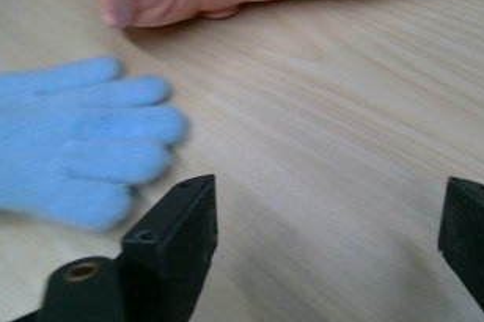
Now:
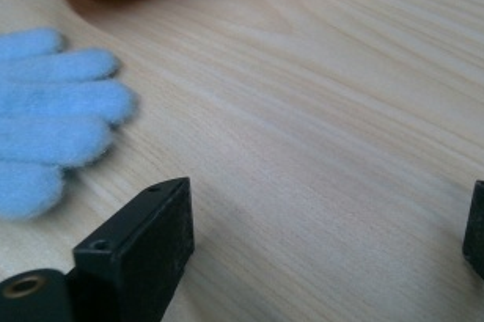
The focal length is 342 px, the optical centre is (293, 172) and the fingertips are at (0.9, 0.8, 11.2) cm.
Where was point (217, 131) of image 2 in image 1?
[260, 152]
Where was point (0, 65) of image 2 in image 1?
[71, 91]
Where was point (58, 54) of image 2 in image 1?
[118, 80]
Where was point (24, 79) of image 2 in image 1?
[91, 104]
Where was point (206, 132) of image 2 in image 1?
[250, 153]
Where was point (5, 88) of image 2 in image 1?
[76, 113]
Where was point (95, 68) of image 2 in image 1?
[151, 94]
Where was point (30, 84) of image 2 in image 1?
[97, 108]
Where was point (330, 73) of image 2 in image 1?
[361, 98]
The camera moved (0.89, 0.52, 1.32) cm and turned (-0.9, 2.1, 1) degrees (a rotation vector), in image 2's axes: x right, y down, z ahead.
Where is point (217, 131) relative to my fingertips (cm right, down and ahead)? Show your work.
Same point in image 1: (260, 152)
Lens distortion: small
With the camera's turn undone = (260, 152) rotated by (0.9, -2.1, -1) degrees = (247, 147)
Shift in x = 247 − 217 = 30 px
Pixels from centre = 247 − 293 = -46 px
Depth = (focal length × move right − pixels from centre × move ahead) ÷ shift = (342 × 0.89 − (-46) × 1.32) ÷ 30 = (304.38 − (-60.72)) ÷ 30 = 365.1 ÷ 30 = 12.2 cm
Right of the camera = (x − centre x) × depth ÷ focal length = (217 − 293) × 12.2 ÷ 342 = -2.7 cm
Down from the camera = (y − centre y) × depth ÷ focal length = (131 − 172) × 12.2 ÷ 342 = -1.5 cm
Offset = (right, down, depth) − fingertips = (-2.7, -1.5, 12.2) − (0.9, 0.8, 11.2) = (-3.6, -2.3, 1.0) cm
Between the fingers? no
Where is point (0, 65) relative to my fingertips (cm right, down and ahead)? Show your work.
Same point in image 1: (71, 91)
Lens distortion: small
With the camera's turn undone = (71, 91) rotated by (0.9, -2.1, -1) degrees = (50, 87)
Shift in x = 50 − 0 = 50 px
Pixels from centre = 50 − 293 = -243 px
Depth = (focal length × move right − pixels from centre × move ahead) ÷ shift = (342 × 0.89 − (-243) × 1.32) ÷ 50 = (304.38 − (-320.76)) ÷ 50 = 625.14 ÷ 50 = 12.5 cm
Right of the camera = (x − centre x) × depth ÷ focal length = (0 − 293) × 12.5 ÷ 342 = -10.7 cm
Down from the camera = (y − centre y) × depth ÷ focal length = (65 − 172) × 12.5 ÷ 342 = -3.9 cm
Offset = (right, down, depth) − fingertips = (-10.7, -3.9, 12.5) − (0.9, 0.8, 11.2) = (-11.6, -4.7, 1.3) cm
Between the fingers? no
